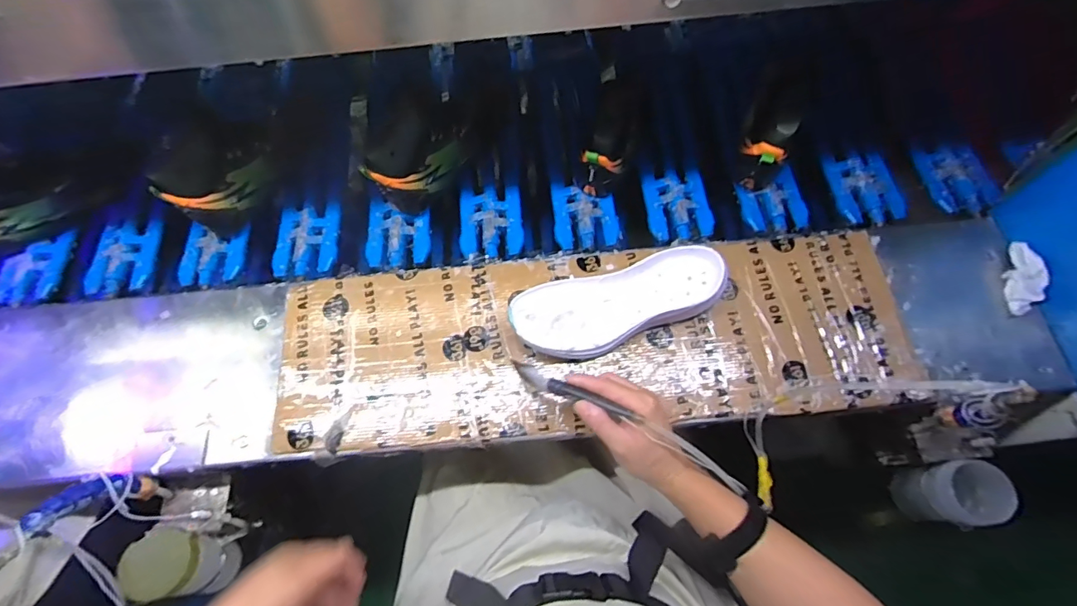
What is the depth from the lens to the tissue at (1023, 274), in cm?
61.7
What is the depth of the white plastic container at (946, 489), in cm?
63.9
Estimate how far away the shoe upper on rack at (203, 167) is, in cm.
70.3
